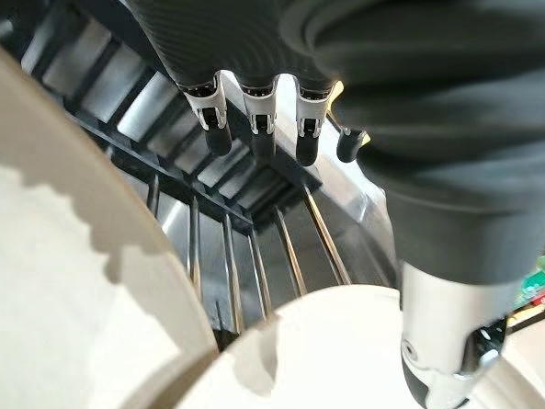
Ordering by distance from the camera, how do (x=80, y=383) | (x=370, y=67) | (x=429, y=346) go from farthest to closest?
(x=80, y=383), (x=429, y=346), (x=370, y=67)

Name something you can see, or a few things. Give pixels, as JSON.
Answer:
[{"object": "larger plate", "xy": [51, 289]}, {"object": "dark slatted rack", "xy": [208, 193]}]

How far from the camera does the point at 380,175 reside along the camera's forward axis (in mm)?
66

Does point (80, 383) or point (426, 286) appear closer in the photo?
point (426, 286)

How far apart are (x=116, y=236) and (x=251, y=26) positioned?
0.12 m

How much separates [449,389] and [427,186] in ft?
0.24

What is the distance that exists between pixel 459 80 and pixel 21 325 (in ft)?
0.55

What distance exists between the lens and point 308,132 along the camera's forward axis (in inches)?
6.90

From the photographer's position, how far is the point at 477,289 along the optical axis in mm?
66

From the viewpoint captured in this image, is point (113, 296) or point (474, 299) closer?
point (474, 299)

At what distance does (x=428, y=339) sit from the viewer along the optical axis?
0.08 metres

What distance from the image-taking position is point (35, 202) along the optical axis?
139 millimetres

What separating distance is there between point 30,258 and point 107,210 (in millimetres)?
37

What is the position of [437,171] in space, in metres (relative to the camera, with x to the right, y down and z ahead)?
(0.032, -0.006, 0.056)

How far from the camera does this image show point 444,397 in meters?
0.09

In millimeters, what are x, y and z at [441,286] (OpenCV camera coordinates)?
(42, 20, 71)

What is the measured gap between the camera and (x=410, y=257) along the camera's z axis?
0.07 meters

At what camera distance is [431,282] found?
73 millimetres
